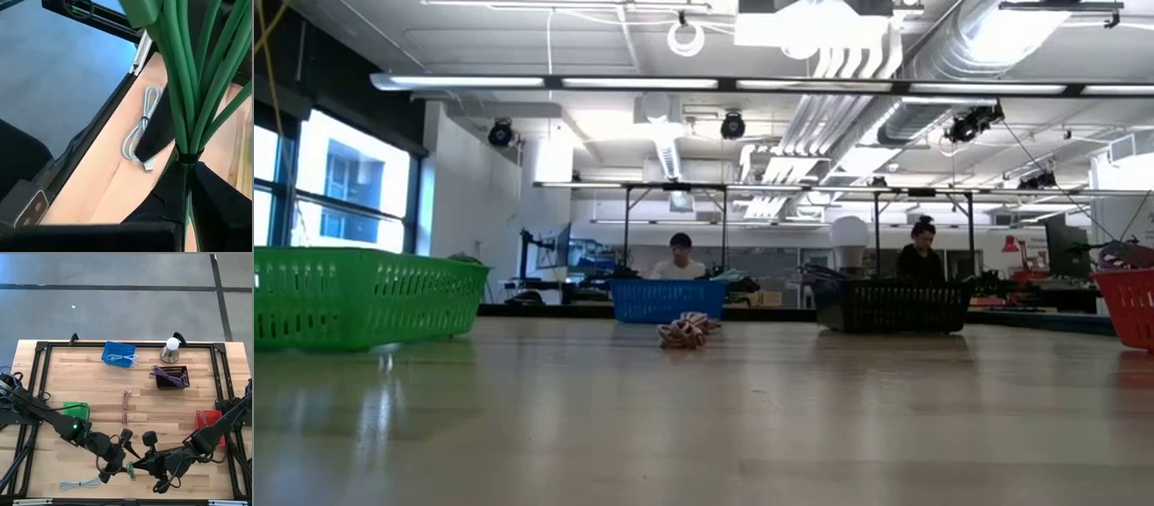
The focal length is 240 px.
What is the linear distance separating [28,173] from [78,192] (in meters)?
0.335

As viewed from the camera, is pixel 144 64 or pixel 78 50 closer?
pixel 144 64

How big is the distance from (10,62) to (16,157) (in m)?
1.289

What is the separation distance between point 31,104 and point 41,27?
847 mm

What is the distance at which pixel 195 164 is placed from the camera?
95 millimetres

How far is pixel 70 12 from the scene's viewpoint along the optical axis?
1.937 ft

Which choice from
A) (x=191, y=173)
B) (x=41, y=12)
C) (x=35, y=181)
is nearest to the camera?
(x=191, y=173)

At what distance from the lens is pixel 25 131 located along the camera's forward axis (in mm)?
1360

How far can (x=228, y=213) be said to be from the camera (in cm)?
5.8

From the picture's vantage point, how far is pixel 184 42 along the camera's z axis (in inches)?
3.07

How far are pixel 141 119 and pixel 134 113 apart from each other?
0.070 ft

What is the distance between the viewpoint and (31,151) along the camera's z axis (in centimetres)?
63.8

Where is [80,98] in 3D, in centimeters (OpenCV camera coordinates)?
(-27.0, -16.9, 155.9)

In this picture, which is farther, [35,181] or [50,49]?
[50,49]

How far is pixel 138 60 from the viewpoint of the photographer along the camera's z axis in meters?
0.494

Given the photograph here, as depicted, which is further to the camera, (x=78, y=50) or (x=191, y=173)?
(x=78, y=50)

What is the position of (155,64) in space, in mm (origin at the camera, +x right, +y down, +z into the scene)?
(66, -133, 526)

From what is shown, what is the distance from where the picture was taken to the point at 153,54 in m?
0.551

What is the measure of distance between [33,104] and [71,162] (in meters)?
1.237

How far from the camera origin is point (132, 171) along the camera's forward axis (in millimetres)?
350

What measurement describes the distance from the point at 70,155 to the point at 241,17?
1.020 ft

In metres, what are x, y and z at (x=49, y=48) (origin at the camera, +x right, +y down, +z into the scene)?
(-0.535, -0.559, 1.863)

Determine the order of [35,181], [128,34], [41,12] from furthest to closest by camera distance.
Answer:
[41,12] → [128,34] → [35,181]
